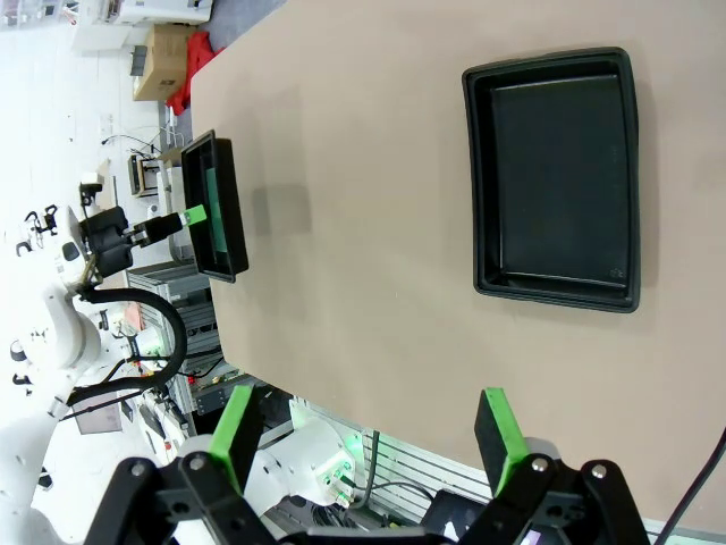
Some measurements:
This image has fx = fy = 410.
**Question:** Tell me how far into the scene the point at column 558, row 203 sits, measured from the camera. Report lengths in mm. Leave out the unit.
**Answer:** 299

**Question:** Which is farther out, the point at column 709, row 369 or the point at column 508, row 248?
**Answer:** point at column 508, row 248

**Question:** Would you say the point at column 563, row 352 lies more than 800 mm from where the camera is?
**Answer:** no

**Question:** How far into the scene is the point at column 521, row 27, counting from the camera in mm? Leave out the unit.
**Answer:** 278

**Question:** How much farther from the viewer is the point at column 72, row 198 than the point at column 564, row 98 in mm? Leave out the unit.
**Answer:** 2166

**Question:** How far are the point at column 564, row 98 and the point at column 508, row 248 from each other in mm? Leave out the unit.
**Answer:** 138

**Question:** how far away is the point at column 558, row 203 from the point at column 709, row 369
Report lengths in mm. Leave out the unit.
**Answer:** 187

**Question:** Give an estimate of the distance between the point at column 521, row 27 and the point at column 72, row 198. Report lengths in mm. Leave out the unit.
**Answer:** 3187

